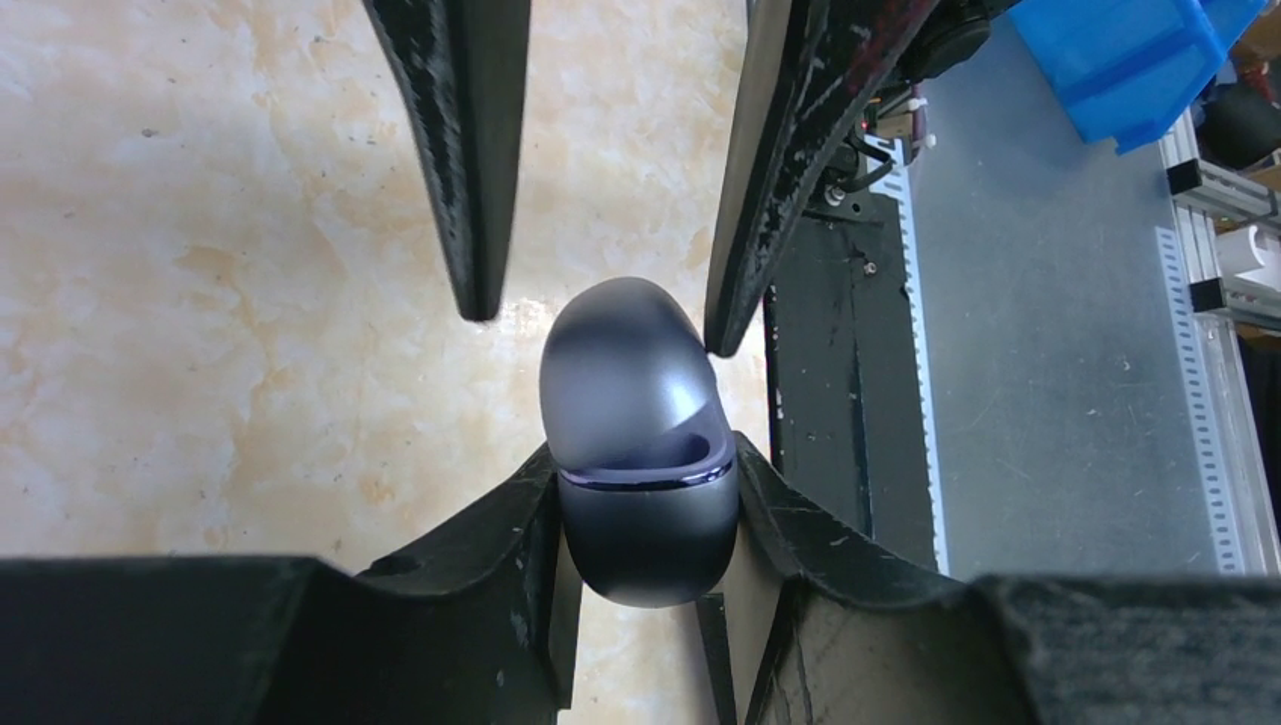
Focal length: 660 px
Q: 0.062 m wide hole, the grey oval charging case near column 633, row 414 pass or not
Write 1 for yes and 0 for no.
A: 1
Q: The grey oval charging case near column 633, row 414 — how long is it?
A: 0.050 m
